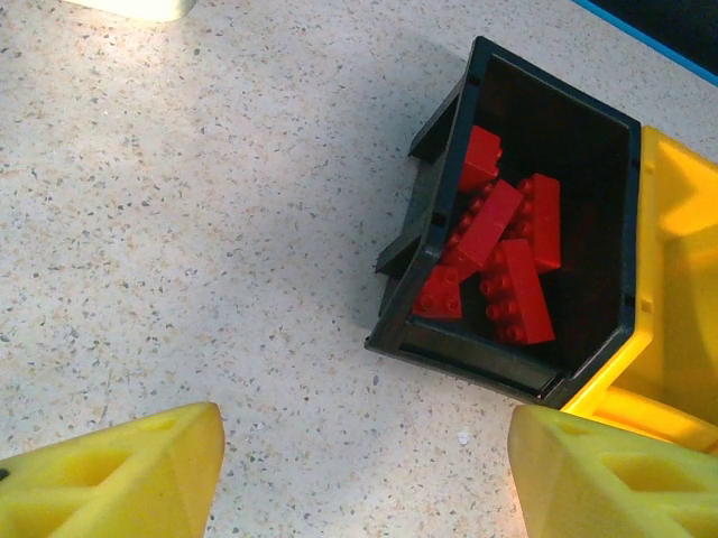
> Give the horizontal offset in the image from the fingertips to the black bin at column 527, row 224. No need to be exact. Tell me briefly.
10 cm to the right or so.
> Give the horizontal offset in the image from the fingertips to the yellow bin at column 679, row 280. No need to be exact. Tell me briefly.
24 cm to the right or so.
> Determine if the end effector, advanced 16 cm along its pointing direction, would still be short of the yellow bin at column 679, row 280.
yes
